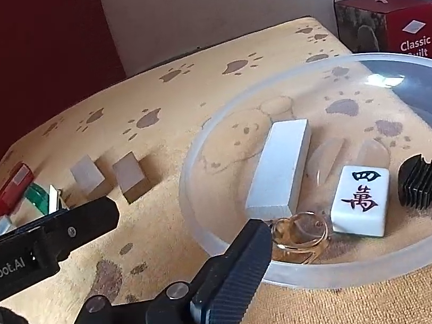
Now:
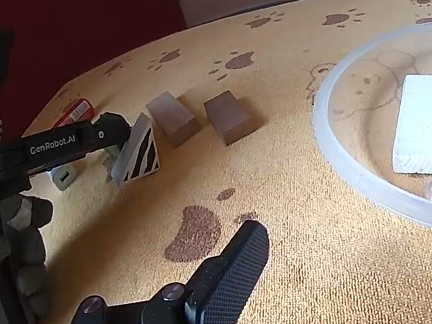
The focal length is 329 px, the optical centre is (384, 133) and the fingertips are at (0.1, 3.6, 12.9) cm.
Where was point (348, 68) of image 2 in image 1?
[222, 122]
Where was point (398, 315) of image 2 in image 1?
out of view
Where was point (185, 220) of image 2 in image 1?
[97, 272]
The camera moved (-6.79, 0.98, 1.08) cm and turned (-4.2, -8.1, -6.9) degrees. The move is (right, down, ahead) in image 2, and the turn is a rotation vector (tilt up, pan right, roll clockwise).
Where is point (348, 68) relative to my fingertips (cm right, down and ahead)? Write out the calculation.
Match in image 1: (222, 122)
Lens distortion: too large to triangulate
Depth ≈ 24.2 cm
Right of the camera = (x - centre x) * depth / focal length = (348 - 384) * 24.2 / 329 = -2.6 cm
Down from the camera = (y - centre y) * depth / focal length = (68 - 133) * 24.2 / 329 = -4.8 cm
From the fingertips = (right, down, depth) - fingertips = (-2.6, -4.8, 24.2) - (0.1, 3.6, 12.9) = (-2.7, -8.4, 11.3) cm
Between the fingers? no
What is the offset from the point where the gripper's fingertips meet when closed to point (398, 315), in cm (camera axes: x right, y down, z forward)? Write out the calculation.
Match in image 1: out of view, so can't triangulate
Depth ≈ 12.9 cm
Right of the camera ≈ 0.6 cm
Down from the camera ≈ 8.0 cm
From the fingertips = (right, down, depth) - fingertips = (0.6, 8.0, 12.9) - (0.1, 3.6, 12.9) = (0.5, 4.4, 0.0) cm
Between the fingers? no
